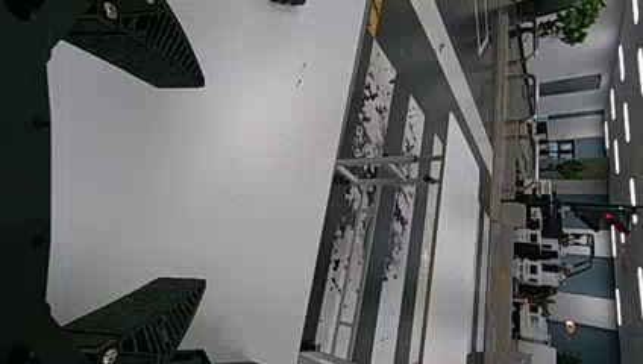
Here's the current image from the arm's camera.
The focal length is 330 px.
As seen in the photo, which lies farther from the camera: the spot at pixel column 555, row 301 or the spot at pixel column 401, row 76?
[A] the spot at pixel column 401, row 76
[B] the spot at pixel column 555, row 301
B
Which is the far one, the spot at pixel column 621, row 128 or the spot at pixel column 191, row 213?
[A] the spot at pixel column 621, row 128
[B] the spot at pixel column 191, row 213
A
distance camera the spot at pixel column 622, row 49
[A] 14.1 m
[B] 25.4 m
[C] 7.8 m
C
